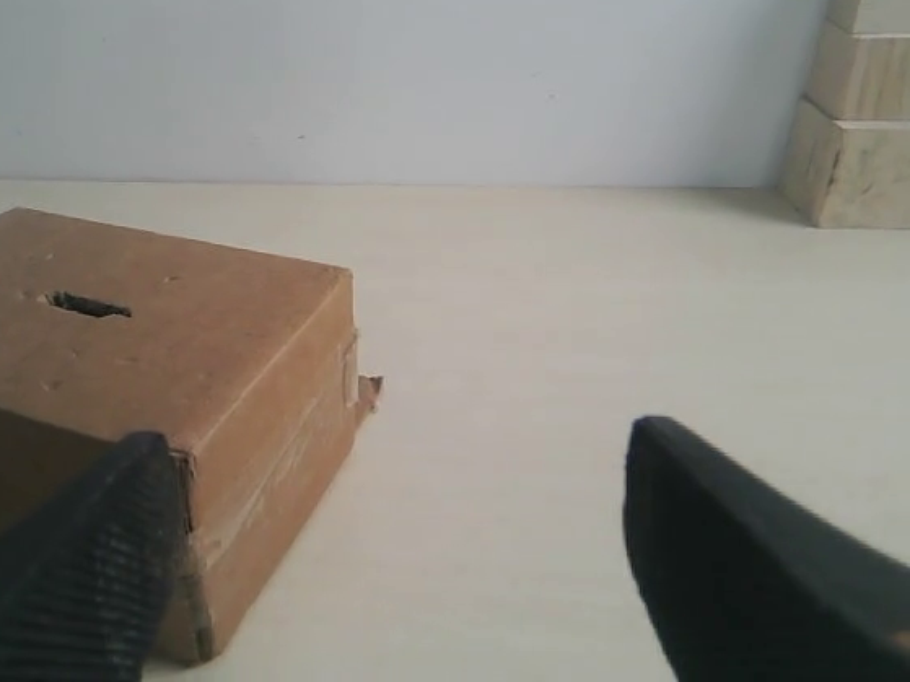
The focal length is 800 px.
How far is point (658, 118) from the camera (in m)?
0.656
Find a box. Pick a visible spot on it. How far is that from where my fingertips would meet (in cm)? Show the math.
Where the fingertips would meet: pixel (396, 485), depth ~ 12.0 cm
Box: pixel (847, 173), depth ~ 58.7 cm
Ahead = object depth - fingertip depth = 58.7 - 12.0 = 46.7 cm
Right of the fingertips ~ 33.3 cm
Down from the fingertips ~ -9.6 cm
Total distance = sqrt(ahead**2 + right**2 + down**2) = sqrt(46.7**2 + 33.3**2 + (-9.6)**2) = 58.2 cm
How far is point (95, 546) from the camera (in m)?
0.091
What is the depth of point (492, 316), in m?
0.518
